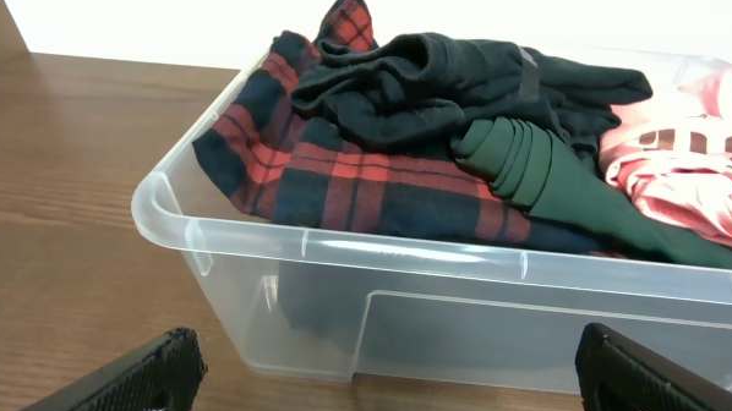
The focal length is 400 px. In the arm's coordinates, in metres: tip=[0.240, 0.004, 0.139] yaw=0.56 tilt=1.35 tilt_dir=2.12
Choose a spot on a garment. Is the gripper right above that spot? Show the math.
Garment: pixel (403, 94)
Where the gripper would land: below the picture
Offset right in the picture ≈ 0.011 m
Offset up in the picture ≈ 0.142 m
Picture right, in the arm's axes = (cos(yaw), sin(yaw)) = (cos(0.56), sin(0.56)) = (0.847, 0.531)
Picture up, in the arm's axes = (-sin(yaw), cos(yaw)) = (-0.531, 0.847)
Move = offset right · picture right + offset up · picture up = 0.011 · (0.847, 0.531) + 0.142 · (-0.531, 0.847) = (-0.066, 0.126) m
Goal = tip + move = (0.240, 0.004) + (-0.066, 0.126) = (0.174, 0.130) m
Distance to move = √((-0.066)² + 0.126²) = 0.142 m
Lined up (within 0.02 m)? 0.142 ≥ 0.02, so no
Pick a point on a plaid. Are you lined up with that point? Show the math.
Plaid: pixel (296, 176)
Where the gripper would land: below the picture
Offset right in the picture ≈ -0.039 m
Offset up in the picture ≈ 0.113 m
Picture right, in the arm's axes = (cos(yaw), sin(yaw)) = (cos(0.56), sin(0.56)) = (0.847, 0.531)
Picture up, in the arm's axes = (-sin(yaw), cos(yaw)) = (-0.531, 0.847)
Move = offset right · picture right + offset up · picture up = -0.039 · (0.847, 0.531) + 0.113 · (-0.531, 0.847) = (-0.093, 0.075) m
Goal = tip + move = (0.240, 0.004) + (-0.093, 0.075) = (0.147, 0.079) m
Distance to move = √((-0.093)² + 0.075²) = 0.119 m
Lined up (within 0.02 m)? 0.119 ≥ 0.02, so no
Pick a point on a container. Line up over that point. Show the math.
Container: pixel (340, 303)
Where the gripper would land: below the picture
Offset right in the picture ≈ -0.012 m
Offset up in the picture ≈ 0.062 m
Picture right, in the arm's axes = (cos(yaw), sin(yaw)) = (cos(0.56), sin(0.56)) = (0.847, 0.531)
Picture up, in the arm's axes = (-sin(yaw), cos(yaw)) = (-0.531, 0.847)
Move = offset right · picture right + offset up · picture up = -0.012 · (0.847, 0.531) + 0.062 · (-0.531, 0.847) = (-0.043, 0.046) m
Goal = tip + move = (0.240, 0.004) + (-0.043, 0.046) = (0.197, 0.050) m
Distance to move = √((-0.043)² + 0.046²) = 0.063 m
Lined up before the move (within 0.02 m)? 0.063 ≥ 0.02, so no
